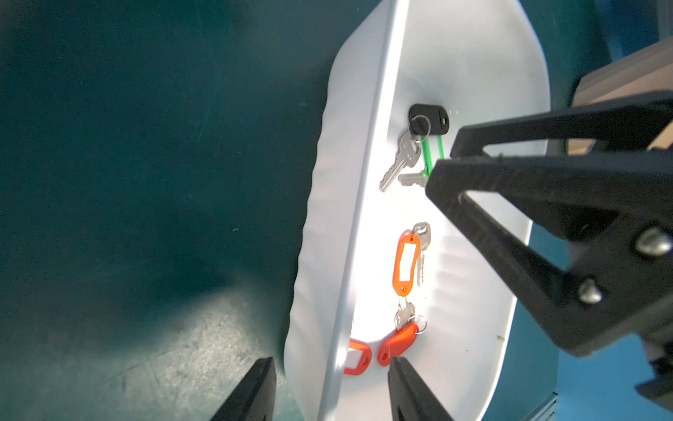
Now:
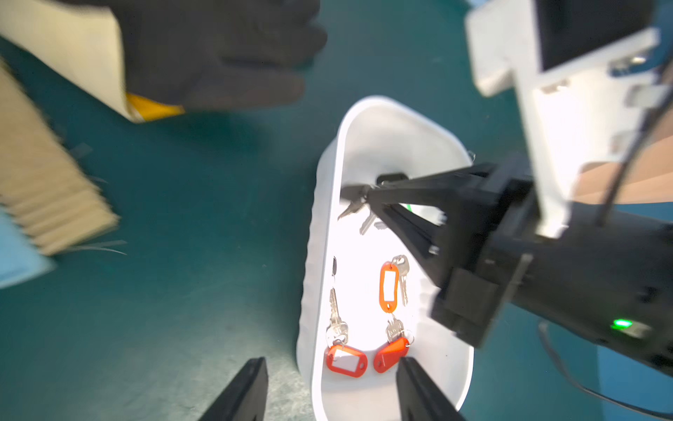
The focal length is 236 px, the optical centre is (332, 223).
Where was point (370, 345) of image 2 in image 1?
[375, 335]
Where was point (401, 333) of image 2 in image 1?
[411, 318]
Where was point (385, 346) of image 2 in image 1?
[393, 334]
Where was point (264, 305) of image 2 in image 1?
[234, 289]
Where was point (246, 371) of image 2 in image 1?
on the gripper
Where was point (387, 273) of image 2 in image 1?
[406, 246]
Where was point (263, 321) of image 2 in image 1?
[232, 312]
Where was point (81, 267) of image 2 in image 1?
out of view
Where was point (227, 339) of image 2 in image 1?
[171, 343]
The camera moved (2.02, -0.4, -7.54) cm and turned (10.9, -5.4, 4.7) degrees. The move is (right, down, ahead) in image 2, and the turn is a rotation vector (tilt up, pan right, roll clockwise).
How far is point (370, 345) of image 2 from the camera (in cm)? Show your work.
In image 1: (375, 335)
Lens distortion: small, but non-square pixels can throw off triangulation
Depth: about 23.5 cm
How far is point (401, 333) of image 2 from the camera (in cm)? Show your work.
In image 1: (411, 318)
Lens distortion: small, but non-square pixels can throw off triangulation
Depth: about 25.2 cm
